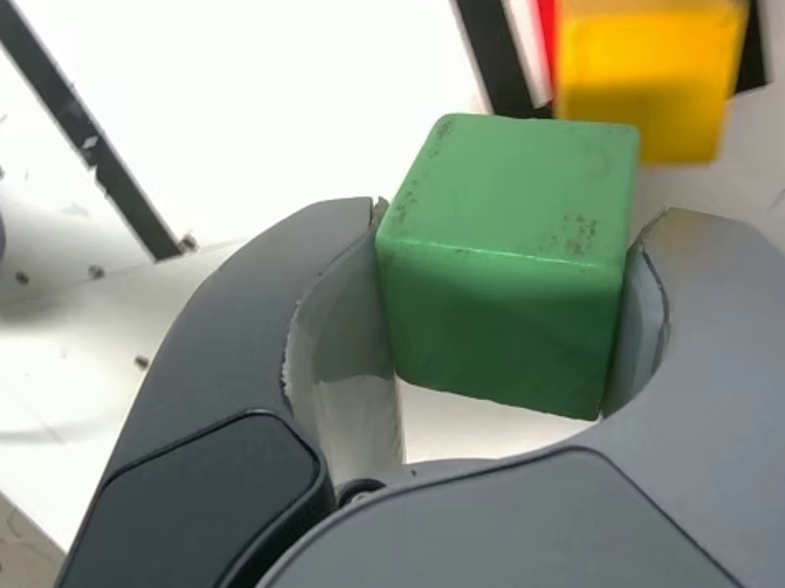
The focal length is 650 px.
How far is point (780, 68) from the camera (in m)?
0.225
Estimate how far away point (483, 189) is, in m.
0.110
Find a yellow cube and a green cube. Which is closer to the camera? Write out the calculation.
Yellow cube: pixel (648, 61), depth ≈ 15.3 cm
Green cube: pixel (513, 258), depth ≈ 9.8 cm
Compare the depths: 9.8 < 15.3
Answer: green cube
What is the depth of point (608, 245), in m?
0.097
